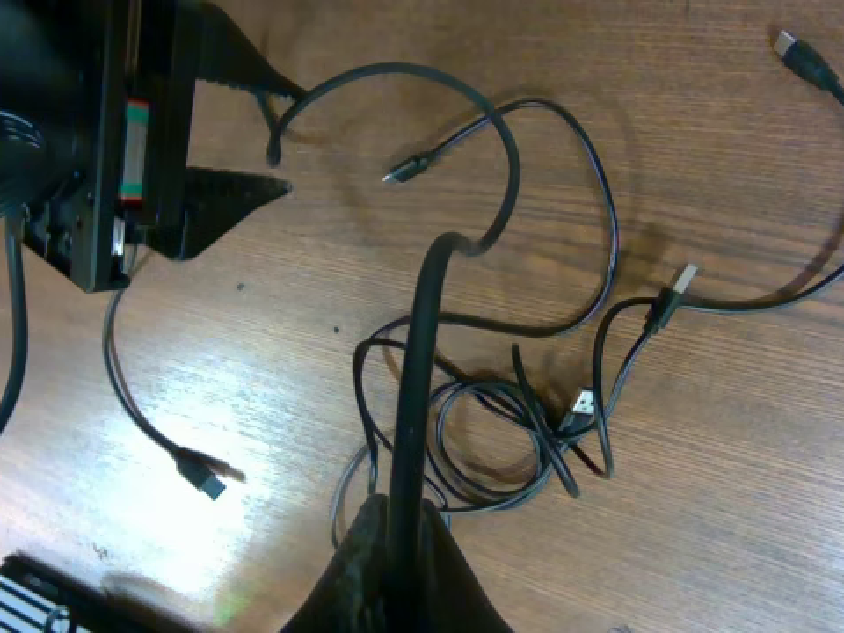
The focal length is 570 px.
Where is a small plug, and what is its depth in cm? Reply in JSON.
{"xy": [802, 60], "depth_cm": 21.7}
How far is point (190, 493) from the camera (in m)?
0.40
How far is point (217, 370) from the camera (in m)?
0.37
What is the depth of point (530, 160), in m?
0.27
